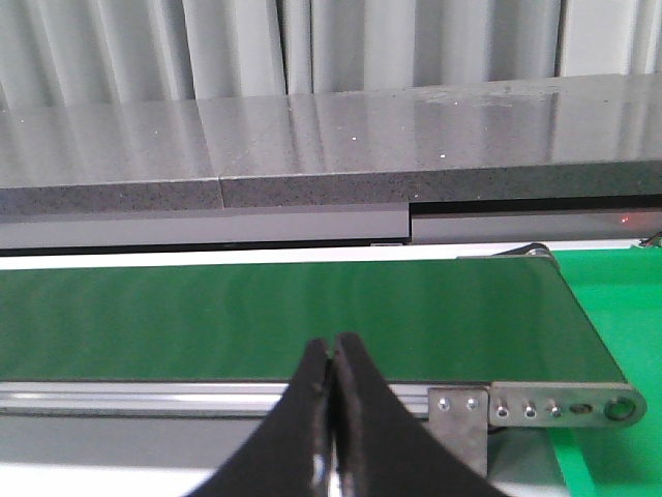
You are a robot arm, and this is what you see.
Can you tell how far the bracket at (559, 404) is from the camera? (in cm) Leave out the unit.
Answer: 28.0
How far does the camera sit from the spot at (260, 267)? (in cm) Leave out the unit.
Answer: 43.6
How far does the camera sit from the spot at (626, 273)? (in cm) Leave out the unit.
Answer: 48.4
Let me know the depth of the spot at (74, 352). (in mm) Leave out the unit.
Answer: 345
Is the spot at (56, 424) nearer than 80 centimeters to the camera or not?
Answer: Yes
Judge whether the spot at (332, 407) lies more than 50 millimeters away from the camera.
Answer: Yes
